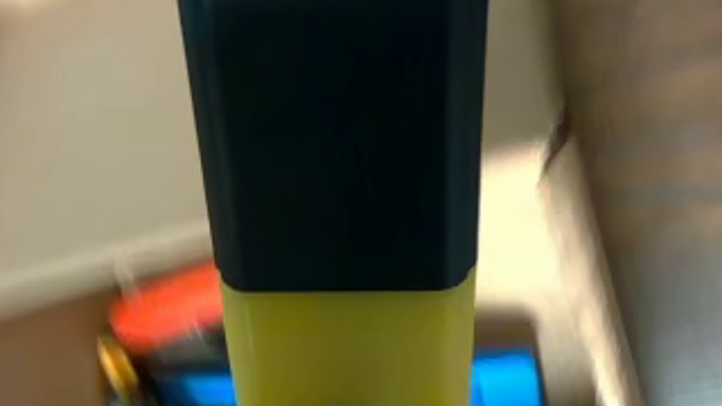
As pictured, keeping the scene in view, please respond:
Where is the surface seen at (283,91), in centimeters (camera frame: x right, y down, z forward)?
(-0.6, -0.9, 6.1)

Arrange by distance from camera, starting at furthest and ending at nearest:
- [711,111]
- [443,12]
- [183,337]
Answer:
1. [183,337]
2. [711,111]
3. [443,12]

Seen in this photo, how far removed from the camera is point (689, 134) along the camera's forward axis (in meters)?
0.228

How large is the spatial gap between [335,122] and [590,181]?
0.193m

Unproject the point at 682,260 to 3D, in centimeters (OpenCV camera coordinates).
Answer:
(10.4, 1.9, 23.2)

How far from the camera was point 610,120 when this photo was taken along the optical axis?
0.770 feet

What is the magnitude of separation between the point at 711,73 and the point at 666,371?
9.7 centimetres

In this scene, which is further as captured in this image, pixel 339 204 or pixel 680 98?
pixel 680 98

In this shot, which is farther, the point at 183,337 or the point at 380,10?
the point at 183,337

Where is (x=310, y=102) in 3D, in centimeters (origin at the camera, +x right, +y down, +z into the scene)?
(-0.4, -0.8, 6.2)

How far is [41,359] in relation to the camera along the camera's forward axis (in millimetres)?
248

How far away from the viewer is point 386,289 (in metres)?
0.067

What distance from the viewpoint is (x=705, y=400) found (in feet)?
0.773

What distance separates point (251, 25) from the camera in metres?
0.060

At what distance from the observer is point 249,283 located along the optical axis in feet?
0.222

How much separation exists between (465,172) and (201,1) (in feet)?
0.085

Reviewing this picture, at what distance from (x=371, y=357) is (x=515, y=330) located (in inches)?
7.56

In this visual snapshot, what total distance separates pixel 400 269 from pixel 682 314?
199 mm

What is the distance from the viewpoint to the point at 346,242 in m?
0.066

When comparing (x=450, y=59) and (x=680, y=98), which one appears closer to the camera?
(x=450, y=59)

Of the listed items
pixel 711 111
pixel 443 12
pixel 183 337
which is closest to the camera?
pixel 443 12

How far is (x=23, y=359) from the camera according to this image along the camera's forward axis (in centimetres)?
24.2
